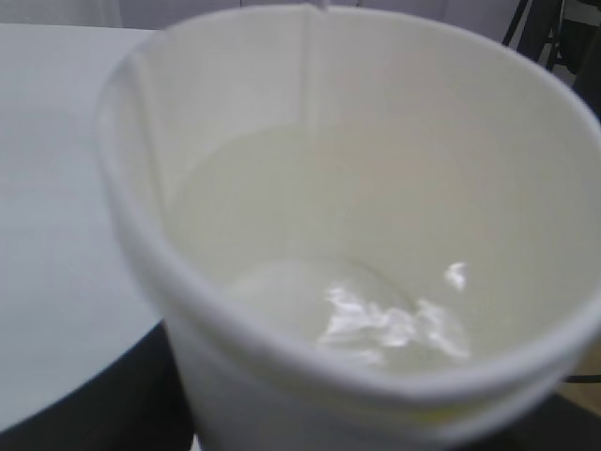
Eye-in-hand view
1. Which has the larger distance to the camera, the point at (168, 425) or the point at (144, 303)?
The point at (144, 303)
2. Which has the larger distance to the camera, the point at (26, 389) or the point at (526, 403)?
The point at (26, 389)
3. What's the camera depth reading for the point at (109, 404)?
2.9 in
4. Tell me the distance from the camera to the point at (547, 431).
2.5 in
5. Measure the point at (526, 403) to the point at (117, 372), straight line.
2.7 in
